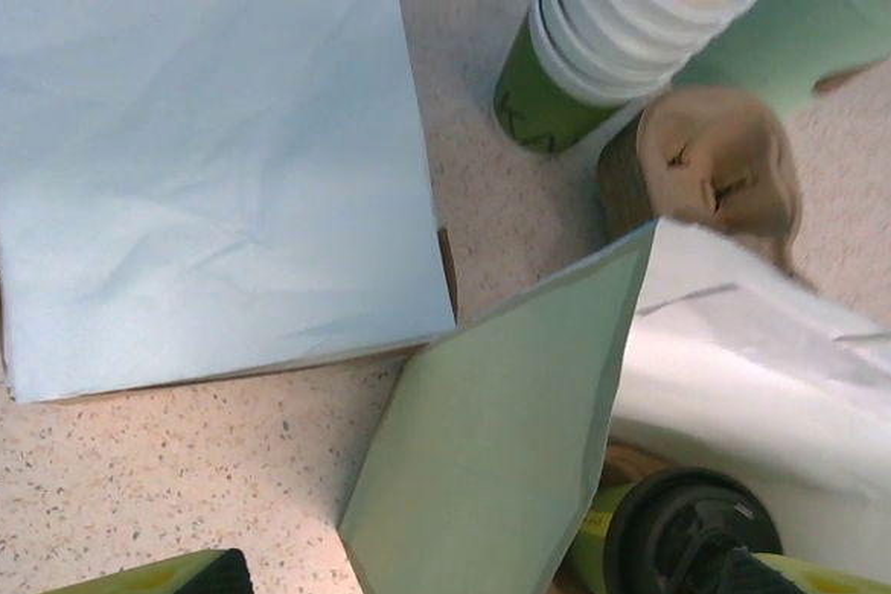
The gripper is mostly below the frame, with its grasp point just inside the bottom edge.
- Please say whether the cup at pixel <655, 539> lies to the right of the robot's hand.
- Yes.
- Tell me how much farther the gripper must advance to line up with the cup at pixel <655, 539>. Reply in plain English.
- Approximately 129mm.
